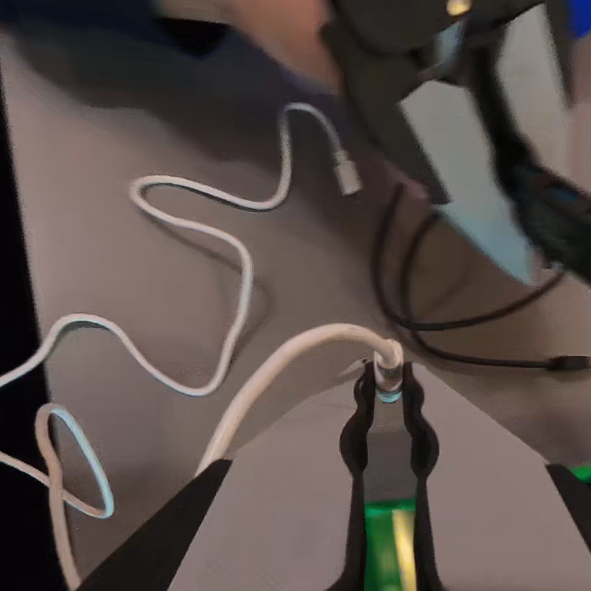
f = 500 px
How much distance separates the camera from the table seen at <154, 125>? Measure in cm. 31.0
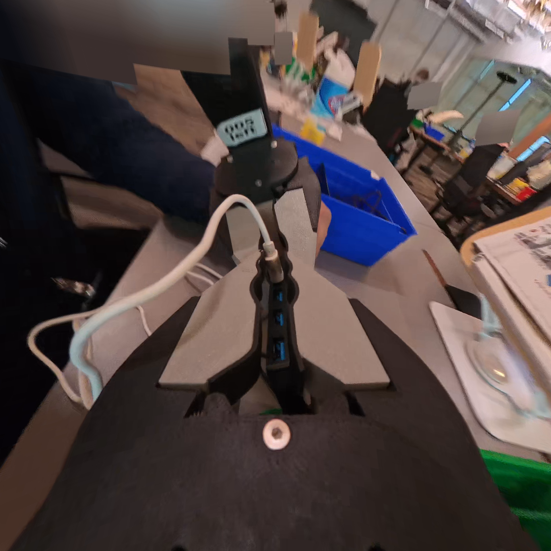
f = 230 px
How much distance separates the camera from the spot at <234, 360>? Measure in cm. 6.9
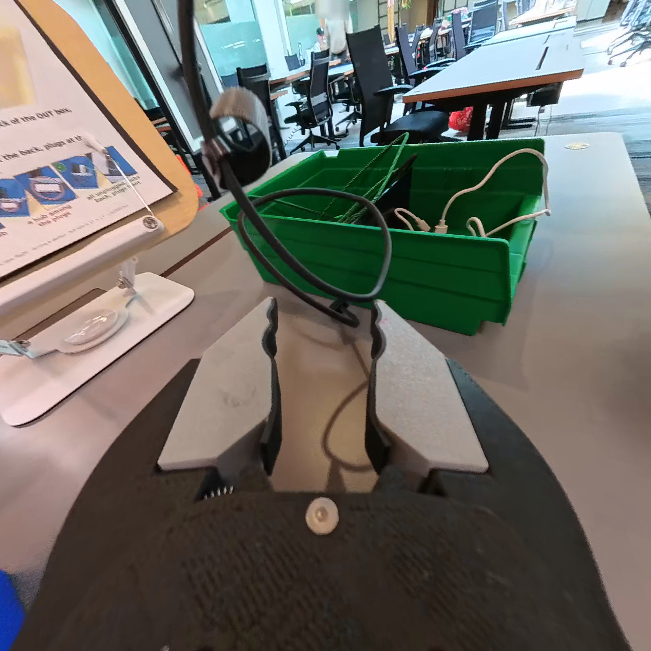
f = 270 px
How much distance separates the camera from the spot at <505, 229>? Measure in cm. 32.5
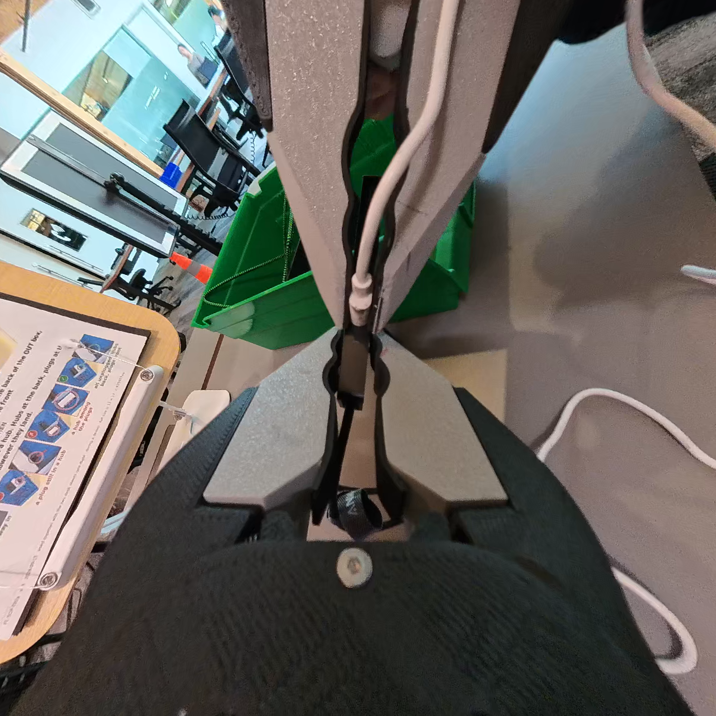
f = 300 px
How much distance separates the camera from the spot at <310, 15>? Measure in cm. 7.4
